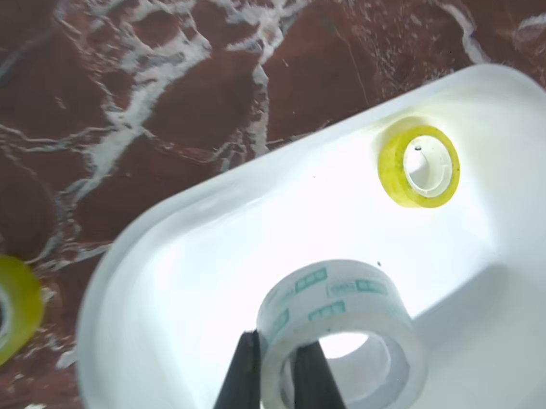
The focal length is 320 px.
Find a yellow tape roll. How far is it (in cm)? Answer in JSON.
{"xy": [420, 163], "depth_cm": 21.3}
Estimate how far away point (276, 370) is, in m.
0.083
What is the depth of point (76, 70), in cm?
17.7
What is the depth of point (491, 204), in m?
0.221
